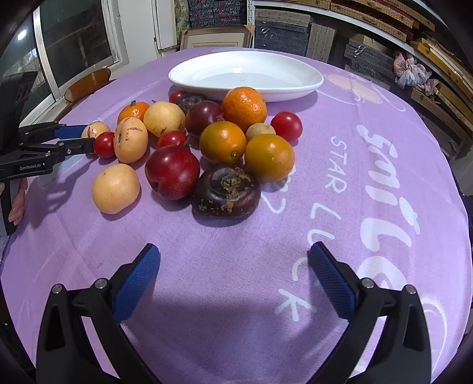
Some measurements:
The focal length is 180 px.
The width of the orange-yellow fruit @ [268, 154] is 37 mm.
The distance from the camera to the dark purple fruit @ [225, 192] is 118 mm.
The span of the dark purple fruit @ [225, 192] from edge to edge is 45 mm.
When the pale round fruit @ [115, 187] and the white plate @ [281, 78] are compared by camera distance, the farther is the white plate.
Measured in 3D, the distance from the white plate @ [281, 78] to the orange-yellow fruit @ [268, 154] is 256 mm.
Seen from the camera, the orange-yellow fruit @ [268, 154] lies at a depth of 126 mm.
